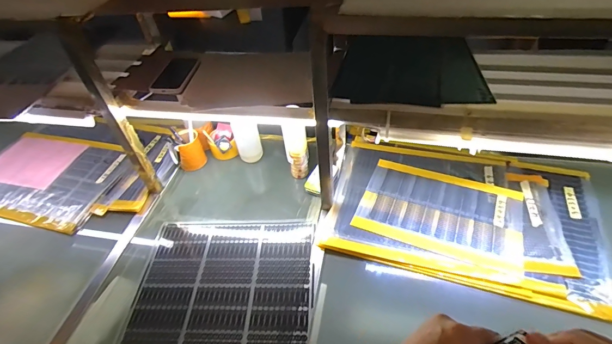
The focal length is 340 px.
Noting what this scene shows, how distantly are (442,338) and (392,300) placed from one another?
0.449 meters

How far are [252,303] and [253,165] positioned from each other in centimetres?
45.9

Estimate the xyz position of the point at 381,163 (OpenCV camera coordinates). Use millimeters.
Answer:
(218, -26, 989)

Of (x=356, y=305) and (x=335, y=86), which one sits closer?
(x=356, y=305)

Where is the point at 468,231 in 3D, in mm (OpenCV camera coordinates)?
(388, 141, 822)

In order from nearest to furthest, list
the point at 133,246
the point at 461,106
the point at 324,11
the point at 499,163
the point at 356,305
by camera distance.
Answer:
the point at 324,11 < the point at 461,106 < the point at 356,305 < the point at 133,246 < the point at 499,163

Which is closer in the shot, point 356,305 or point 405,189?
point 356,305

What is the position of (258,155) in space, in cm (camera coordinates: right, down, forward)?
(-14.3, -4.8, 103.1)

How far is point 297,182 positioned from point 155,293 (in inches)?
17.73

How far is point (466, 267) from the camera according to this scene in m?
0.751

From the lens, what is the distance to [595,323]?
0.675 metres

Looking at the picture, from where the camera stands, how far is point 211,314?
715mm

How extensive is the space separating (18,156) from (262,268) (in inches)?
28.96

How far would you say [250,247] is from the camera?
824 millimetres

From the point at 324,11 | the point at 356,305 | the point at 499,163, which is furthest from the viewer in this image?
the point at 499,163

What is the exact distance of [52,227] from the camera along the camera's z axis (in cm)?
84.1

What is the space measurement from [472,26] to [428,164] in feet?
1.499

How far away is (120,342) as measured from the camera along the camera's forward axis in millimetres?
676

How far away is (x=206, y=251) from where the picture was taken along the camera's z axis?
0.823 m

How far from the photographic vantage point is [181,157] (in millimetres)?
969

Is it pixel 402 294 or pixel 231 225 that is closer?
pixel 402 294

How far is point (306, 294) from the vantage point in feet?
2.425

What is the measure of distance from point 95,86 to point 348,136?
2.217ft
